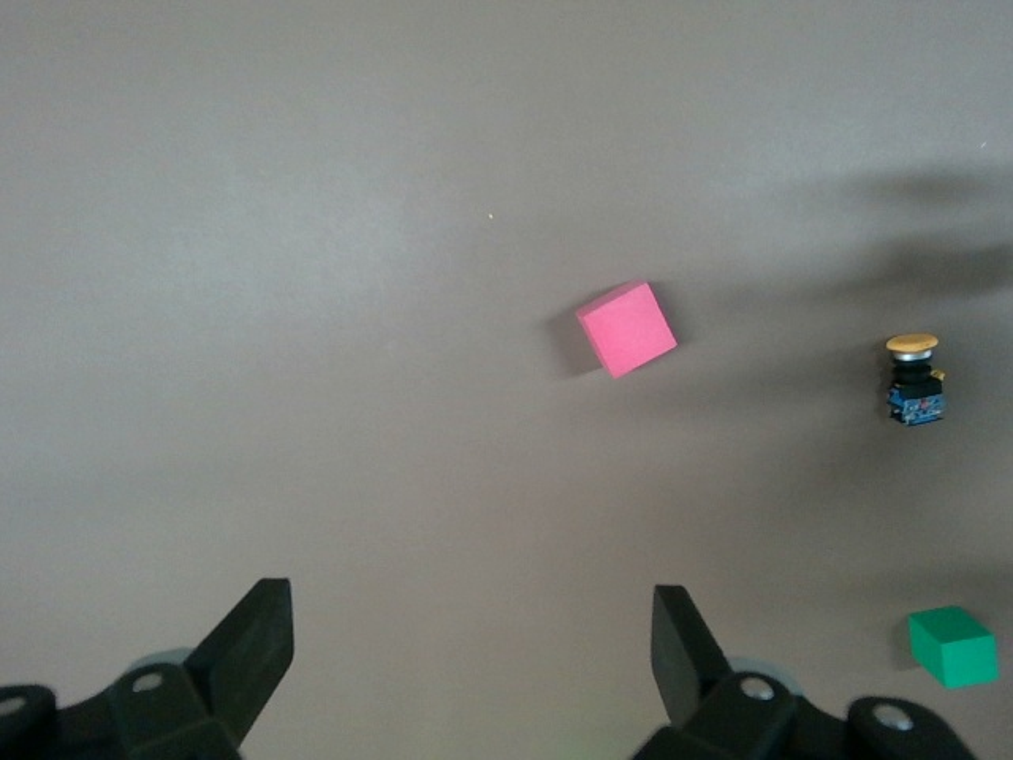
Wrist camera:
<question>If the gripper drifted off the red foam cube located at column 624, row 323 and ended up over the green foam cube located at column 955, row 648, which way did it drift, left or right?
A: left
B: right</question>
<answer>B: right</answer>
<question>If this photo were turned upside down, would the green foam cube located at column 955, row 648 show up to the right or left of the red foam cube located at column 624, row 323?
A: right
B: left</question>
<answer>B: left</answer>
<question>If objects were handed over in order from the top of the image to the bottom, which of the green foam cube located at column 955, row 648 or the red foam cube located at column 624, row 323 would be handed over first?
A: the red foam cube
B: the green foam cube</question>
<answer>A: the red foam cube</answer>
